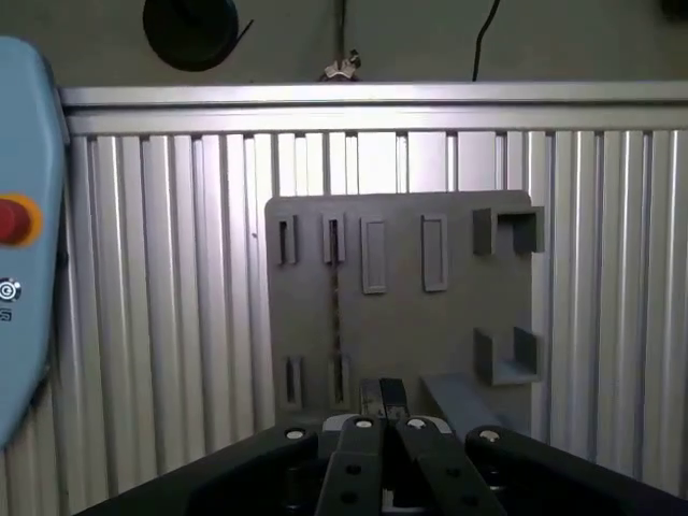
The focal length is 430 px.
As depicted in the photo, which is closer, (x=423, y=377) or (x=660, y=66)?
(x=423, y=377)

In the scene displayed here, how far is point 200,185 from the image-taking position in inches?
12.97

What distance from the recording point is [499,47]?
112.8 cm

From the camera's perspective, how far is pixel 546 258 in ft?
1.12

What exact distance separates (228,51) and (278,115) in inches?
36.68

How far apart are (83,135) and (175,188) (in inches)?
3.14

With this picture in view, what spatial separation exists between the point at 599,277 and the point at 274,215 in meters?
0.27

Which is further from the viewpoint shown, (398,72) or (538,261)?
(398,72)

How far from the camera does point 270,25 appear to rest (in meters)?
1.11

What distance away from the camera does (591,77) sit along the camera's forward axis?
1.14 meters

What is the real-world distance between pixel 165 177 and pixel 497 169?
0.852 feet

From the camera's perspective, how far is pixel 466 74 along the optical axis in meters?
1.13

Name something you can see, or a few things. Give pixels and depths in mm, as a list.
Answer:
- tray (452, 321): 333 mm
- ram (335, 310): 328 mm

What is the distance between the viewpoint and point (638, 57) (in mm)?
1146

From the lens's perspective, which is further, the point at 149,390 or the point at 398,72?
the point at 398,72

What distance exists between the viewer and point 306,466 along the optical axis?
0.11 metres

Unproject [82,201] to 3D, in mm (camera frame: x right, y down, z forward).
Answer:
(-202, -47, 324)

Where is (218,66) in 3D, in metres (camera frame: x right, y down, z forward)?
(-0.331, -0.516, 1.108)
